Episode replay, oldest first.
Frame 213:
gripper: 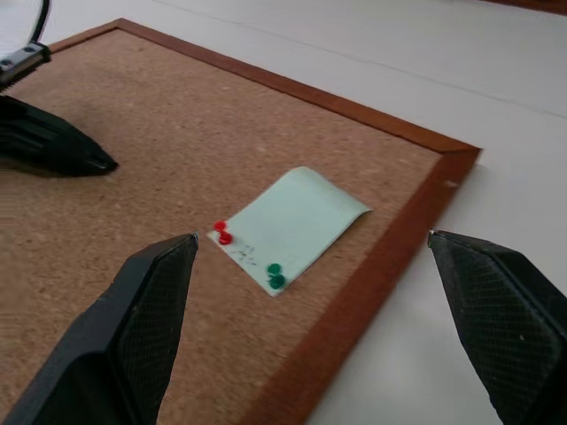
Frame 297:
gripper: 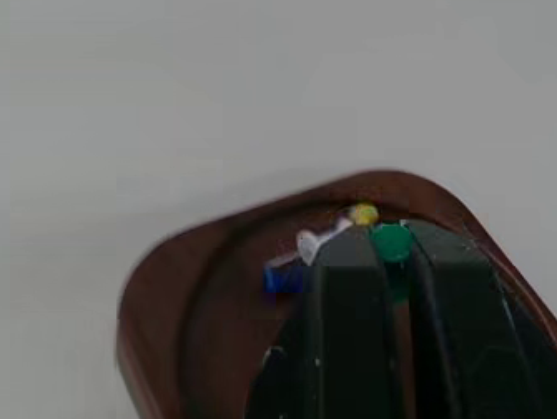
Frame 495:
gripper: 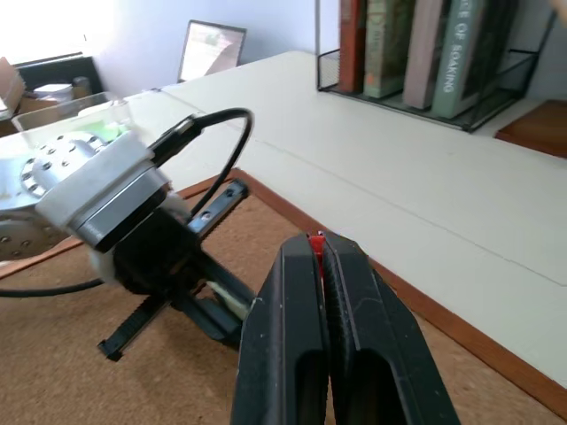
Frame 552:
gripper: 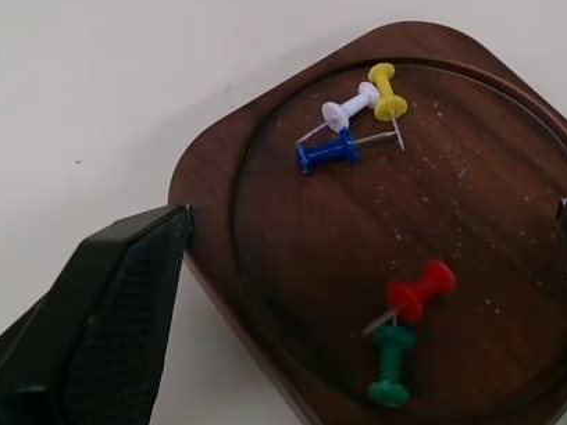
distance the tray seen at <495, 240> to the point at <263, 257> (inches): 1.9
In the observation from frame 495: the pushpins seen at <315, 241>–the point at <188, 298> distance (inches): 5.1
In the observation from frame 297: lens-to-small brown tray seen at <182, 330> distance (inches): 5.4
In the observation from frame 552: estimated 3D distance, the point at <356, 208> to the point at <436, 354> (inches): 1.4
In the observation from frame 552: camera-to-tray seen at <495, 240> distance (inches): 4.5
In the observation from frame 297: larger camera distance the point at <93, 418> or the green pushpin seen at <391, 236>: point at <93, 418>
